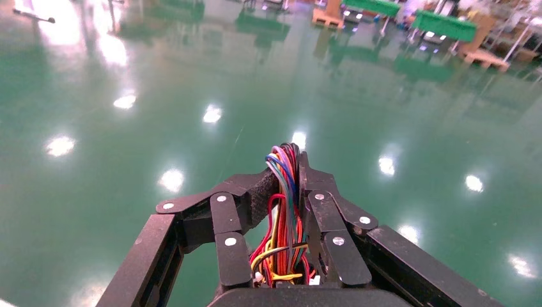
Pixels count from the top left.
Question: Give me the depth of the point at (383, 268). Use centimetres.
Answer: approximately 8.9cm

